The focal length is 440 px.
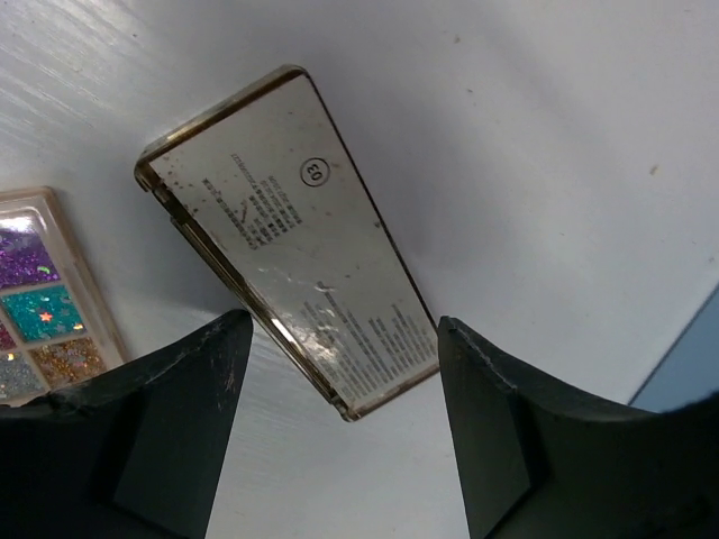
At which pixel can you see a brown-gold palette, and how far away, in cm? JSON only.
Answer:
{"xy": [294, 240], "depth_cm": 13.2}

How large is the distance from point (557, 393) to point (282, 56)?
0.104m

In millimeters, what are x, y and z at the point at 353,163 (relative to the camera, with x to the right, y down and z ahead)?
(-2, -32, 126)

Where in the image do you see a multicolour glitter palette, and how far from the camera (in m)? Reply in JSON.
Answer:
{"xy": [39, 304], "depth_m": 0.125}

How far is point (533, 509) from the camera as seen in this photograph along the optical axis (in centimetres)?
7.0

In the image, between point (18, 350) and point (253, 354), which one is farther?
point (253, 354)

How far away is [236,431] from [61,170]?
0.386 ft

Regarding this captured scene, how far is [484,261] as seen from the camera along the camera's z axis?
0.175 metres

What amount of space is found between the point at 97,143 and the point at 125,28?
0.096 feet

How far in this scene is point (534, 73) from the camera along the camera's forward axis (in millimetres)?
140

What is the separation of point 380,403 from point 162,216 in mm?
111

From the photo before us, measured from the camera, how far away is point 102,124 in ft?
0.367

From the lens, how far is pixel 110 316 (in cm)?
13.7

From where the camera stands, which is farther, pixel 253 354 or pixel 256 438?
pixel 256 438

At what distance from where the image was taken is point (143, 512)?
8.0 cm

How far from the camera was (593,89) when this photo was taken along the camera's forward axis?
5.91 inches

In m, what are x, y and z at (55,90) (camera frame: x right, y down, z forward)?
(-0.073, -0.044, 0.105)

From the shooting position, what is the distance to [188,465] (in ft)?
0.324

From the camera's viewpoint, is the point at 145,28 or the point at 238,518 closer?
the point at 145,28
